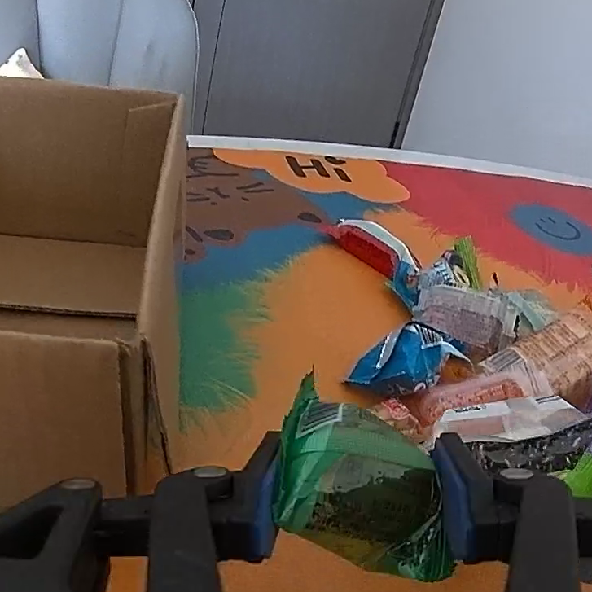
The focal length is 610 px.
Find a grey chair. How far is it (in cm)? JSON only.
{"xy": [46, 2], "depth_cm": 70.3}
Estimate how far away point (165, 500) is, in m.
0.09
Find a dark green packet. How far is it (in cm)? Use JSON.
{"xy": [364, 491], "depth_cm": 12.7}
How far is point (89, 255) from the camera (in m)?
0.32
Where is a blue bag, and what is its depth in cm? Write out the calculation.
Location: (405, 357)
Endpoints: (364, 389), (448, 336)
Apparent size = sqrt((448 - 364)**2 + (389 - 336)**2) = 99 px
Physical size ~ 4.8 cm
Distance from the camera = focal length * physical size / apparent size = 610 * 4.8 / 99 = 29.6 cm
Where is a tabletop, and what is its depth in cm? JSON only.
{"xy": [535, 214], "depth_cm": 53.5}
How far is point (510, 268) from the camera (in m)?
0.44
